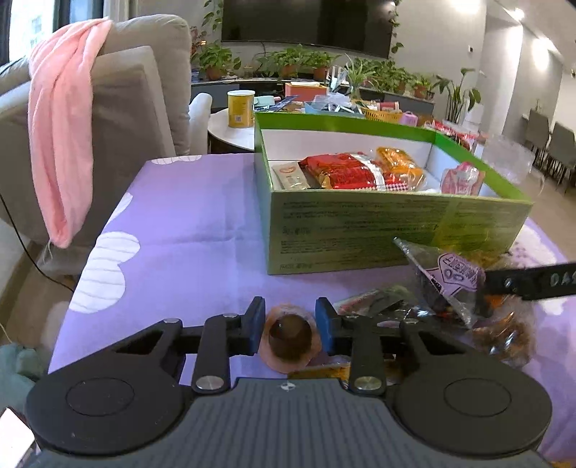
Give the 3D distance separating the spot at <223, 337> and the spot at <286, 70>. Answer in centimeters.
Looks like 236.0 cm.
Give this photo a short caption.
Gripper sorting wrapped snacks at home
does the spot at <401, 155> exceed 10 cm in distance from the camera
Yes
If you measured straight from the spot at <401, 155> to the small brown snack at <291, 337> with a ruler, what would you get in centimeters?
Just about 27.3 cm.
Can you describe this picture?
A black gripper is at a small wrapped item on a purple table, with more packaged items beside it and in a green box, and a sofa and potted plants in the room behind.
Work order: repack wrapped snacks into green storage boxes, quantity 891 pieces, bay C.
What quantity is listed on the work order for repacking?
The work order lists 891 pieces.
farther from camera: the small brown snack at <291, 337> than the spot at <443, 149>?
No
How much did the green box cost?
The photo can't tell me that.
